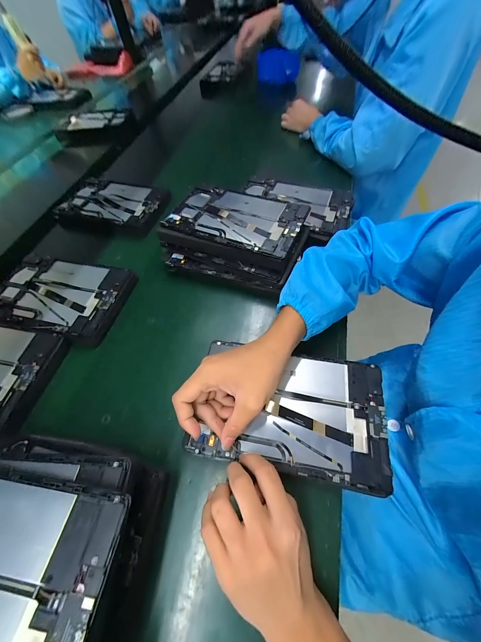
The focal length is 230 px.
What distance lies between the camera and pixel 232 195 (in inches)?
18.48

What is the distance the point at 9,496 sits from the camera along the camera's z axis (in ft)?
0.645

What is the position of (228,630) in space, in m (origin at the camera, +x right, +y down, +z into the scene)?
(-0.012, 0.306, 0.233)

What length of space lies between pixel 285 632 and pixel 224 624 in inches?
3.04

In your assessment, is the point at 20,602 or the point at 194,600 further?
the point at 194,600

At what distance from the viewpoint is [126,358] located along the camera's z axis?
0.392 meters

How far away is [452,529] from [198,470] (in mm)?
275

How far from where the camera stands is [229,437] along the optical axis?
0.886 feet

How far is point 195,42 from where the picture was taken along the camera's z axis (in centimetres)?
130.0

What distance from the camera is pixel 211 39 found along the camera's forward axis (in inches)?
49.81

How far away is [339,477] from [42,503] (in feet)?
0.945

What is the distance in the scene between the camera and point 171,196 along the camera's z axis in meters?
0.569

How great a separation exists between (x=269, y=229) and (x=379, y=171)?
394 mm

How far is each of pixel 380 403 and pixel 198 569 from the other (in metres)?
0.284

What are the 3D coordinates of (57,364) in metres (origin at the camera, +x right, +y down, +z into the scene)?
(-0.284, 0.068, 0.363)

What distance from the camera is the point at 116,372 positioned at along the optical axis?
1.237ft

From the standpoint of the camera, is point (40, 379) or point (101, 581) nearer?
point (101, 581)

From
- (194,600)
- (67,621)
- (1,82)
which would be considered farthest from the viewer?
(1,82)

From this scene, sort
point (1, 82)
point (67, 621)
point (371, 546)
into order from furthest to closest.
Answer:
1. point (1, 82)
2. point (371, 546)
3. point (67, 621)

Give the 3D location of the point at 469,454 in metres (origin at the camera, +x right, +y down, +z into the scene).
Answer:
(0.219, 0.127, 0.224)

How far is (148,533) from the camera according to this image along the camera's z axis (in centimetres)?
25.3

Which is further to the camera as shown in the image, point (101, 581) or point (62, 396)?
point (62, 396)

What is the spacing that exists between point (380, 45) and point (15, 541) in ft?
3.240
